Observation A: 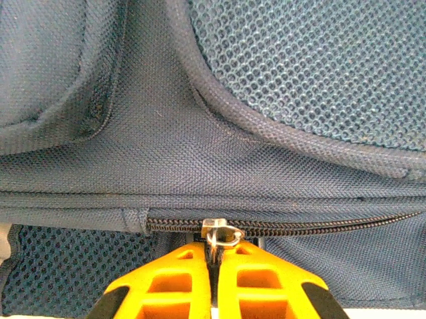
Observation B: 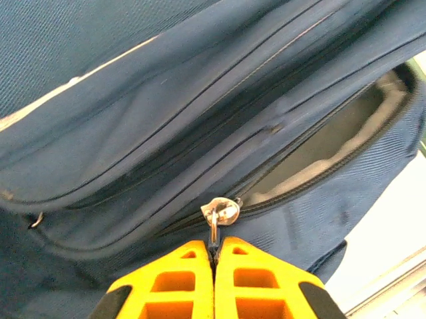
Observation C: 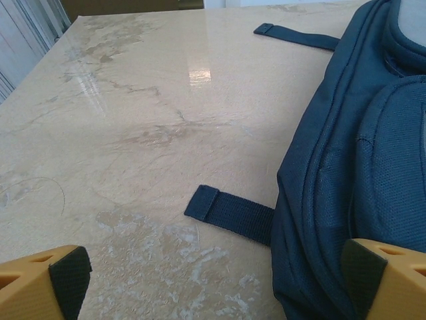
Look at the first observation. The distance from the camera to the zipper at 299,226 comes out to 9 cm.
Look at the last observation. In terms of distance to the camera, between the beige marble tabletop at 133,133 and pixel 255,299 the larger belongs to the beige marble tabletop at 133,133.
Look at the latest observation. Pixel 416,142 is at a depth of 12 cm.
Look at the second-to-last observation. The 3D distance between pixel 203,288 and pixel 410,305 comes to 35 cm.
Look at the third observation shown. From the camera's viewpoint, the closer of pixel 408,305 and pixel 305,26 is pixel 408,305.
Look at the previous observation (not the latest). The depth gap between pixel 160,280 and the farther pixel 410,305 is 22 cm.
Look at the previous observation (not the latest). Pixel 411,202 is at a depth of 33 cm.
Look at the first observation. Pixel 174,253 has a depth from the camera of 8 cm.
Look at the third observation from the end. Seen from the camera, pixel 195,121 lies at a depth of 8 cm.
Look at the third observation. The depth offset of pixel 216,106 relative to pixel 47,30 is -14 cm.
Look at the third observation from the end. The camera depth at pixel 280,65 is 7 cm.
